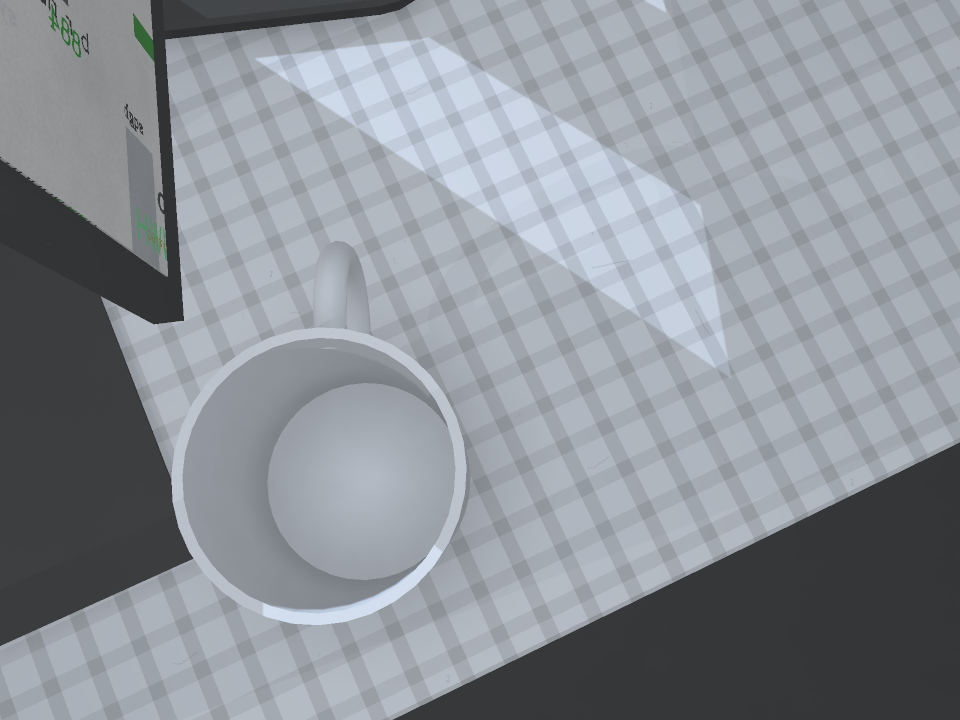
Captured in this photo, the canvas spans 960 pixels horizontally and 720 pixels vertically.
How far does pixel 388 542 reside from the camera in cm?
30.8

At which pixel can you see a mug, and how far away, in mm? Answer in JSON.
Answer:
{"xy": [320, 465], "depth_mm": 313}

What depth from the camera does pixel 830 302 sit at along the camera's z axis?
328 mm

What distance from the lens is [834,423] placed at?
1.049 feet

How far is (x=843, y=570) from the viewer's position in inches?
40.65

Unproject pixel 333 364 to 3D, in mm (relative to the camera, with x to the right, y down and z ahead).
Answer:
(-48, 1, 272)

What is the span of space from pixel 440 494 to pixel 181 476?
0.112 m

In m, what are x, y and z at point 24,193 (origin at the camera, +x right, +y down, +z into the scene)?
(-0.079, -0.029, 0.142)

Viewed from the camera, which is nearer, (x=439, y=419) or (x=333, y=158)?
(x=439, y=419)

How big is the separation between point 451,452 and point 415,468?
1.5 centimetres

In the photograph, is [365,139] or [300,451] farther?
[365,139]

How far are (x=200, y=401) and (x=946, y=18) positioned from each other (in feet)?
1.108

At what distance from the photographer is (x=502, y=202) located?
0.335 meters

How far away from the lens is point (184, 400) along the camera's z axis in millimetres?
321

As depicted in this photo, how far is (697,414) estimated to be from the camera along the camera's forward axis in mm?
320

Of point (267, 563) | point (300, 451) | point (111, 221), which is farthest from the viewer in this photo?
point (300, 451)

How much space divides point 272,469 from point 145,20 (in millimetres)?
163

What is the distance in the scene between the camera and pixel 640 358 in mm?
324
